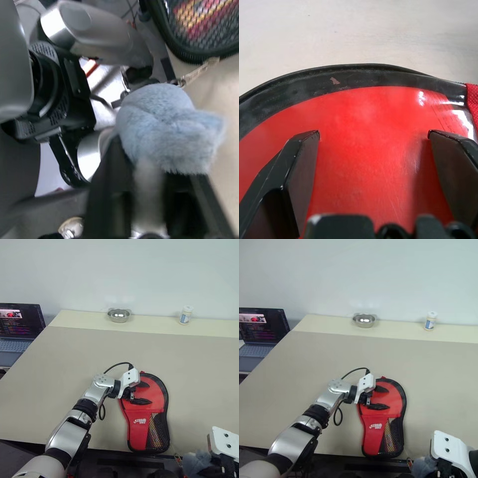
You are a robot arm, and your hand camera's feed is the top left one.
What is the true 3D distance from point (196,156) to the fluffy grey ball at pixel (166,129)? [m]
0.012 meters.
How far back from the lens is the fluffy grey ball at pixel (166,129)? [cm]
6.2 centimeters.
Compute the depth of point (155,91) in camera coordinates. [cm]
8.1 centimeters.
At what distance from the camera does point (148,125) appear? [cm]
6.7 centimeters.
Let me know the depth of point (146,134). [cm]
6.5 centimeters.
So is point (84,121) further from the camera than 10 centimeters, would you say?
Yes.
